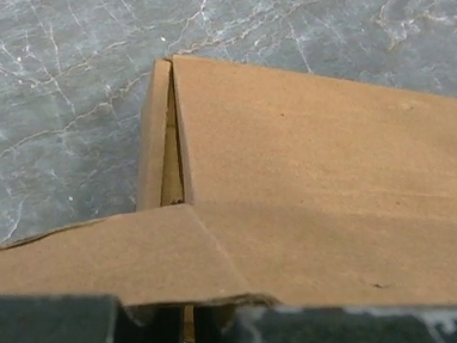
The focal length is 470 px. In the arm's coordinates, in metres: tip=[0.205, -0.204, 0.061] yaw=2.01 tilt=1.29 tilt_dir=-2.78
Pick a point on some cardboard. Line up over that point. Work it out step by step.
Cardboard: at (329, 191)
Going straight down, the gripper lands at: (188, 217)
Error right in the image ≈ 0.024 m
Error up in the image ≈ -0.005 m (measured in the arm's xy plane; from this camera angle, the point appears above the landing spot)
Image right, in the arm's axes = (cos(yaw), sin(yaw)) = (cos(2.01), sin(2.01)) = (-0.425, 0.905)
Image up, in the arm's axes = (-sin(yaw), cos(yaw)) = (-0.905, -0.425)
Move = error right · image right + error up · image up = 0.024 · (-0.425, 0.905) + (-0.005) · (-0.905, -0.425) = (-0.006, 0.024) m
New position = tip + move = (0.205, -0.204) + (-0.006, 0.024) = (0.199, -0.180) m
Distance to move = √((-0.006)² + 0.024²) = 0.025 m
Already lined up (within 0.02 m)? 0.025 ≥ 0.02, so no
